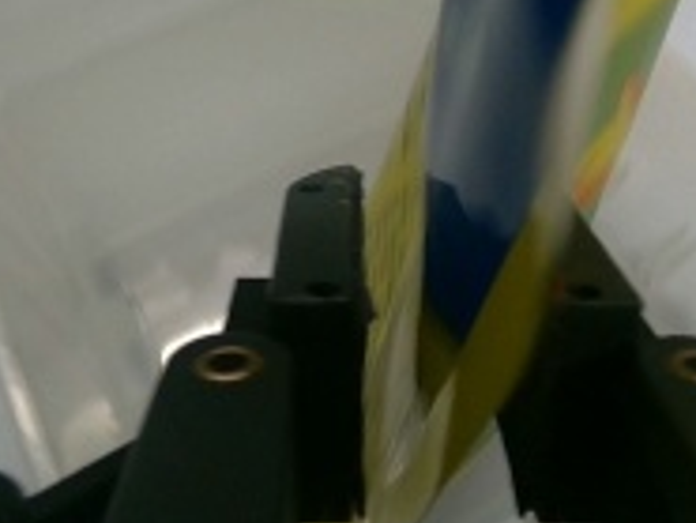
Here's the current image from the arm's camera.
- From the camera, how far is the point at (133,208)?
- 0.216m
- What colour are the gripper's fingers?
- Black
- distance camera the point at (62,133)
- 0.223m
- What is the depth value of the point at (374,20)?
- 0.253m
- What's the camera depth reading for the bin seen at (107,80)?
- 0.233m
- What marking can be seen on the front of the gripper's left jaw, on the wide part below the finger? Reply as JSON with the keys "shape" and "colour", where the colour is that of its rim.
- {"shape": "round hole with a ring around it", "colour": "brass"}
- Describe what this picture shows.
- A black two-fingered gripper is holding a shiny, colourful packet-like item, with a pale, translucent surface that looks like a plastic bin behind it.
